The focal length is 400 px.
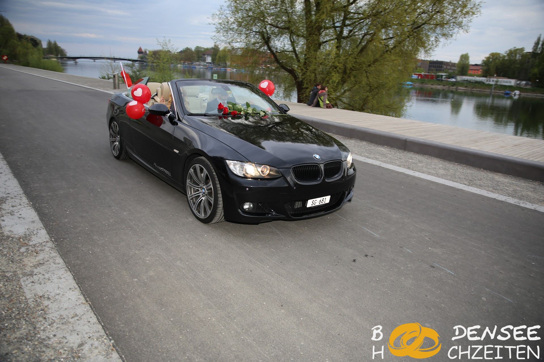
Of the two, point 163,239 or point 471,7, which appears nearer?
point 163,239

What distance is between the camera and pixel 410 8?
19250 millimetres

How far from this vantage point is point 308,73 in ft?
72.0

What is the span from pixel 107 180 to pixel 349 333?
4.29m

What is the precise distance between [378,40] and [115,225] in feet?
63.9

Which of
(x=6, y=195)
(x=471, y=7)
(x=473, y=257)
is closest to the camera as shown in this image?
(x=473, y=257)

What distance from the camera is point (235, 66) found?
25.8m

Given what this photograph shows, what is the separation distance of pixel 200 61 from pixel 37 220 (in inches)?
1393

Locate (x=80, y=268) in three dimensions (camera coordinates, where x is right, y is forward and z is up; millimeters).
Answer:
(-1621, 3354, -741)

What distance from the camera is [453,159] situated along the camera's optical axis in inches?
335

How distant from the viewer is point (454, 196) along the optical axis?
241 inches

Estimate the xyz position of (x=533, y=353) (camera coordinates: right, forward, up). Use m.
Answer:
(1.79, 2.70, -1.18)

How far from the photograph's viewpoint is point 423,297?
3.27m

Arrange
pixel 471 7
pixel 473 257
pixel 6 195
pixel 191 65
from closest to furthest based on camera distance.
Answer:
pixel 473 257
pixel 6 195
pixel 471 7
pixel 191 65

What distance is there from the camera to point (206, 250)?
12.6 feet

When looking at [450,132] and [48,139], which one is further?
[450,132]

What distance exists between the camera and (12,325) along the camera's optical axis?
2.59m

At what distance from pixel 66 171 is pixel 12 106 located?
8.45 m

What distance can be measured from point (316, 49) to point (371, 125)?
1153 cm

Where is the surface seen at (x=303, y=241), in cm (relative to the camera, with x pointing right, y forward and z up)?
(34, 418, -64)

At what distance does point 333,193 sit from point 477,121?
3593 cm

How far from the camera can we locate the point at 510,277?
12.2 ft

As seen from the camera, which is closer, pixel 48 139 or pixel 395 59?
pixel 48 139
